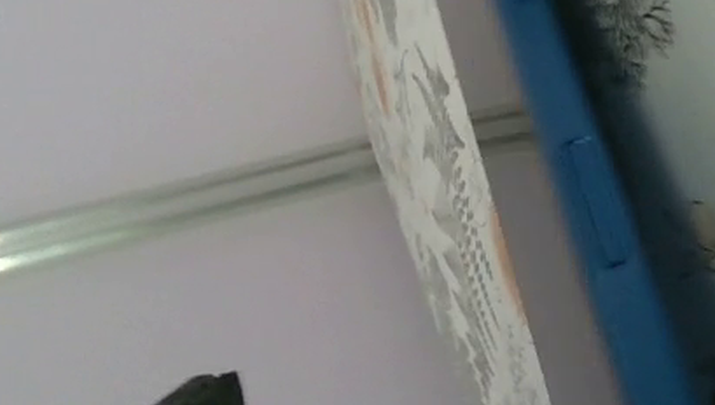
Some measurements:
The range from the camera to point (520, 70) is 10.6 cm.
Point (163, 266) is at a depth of 60.9 cm.
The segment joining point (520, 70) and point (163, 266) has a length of 53.4 cm.
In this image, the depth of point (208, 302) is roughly 57.3 cm.
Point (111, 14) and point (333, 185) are 21.6 cm apart.
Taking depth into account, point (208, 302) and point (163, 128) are 14.2 cm apart.
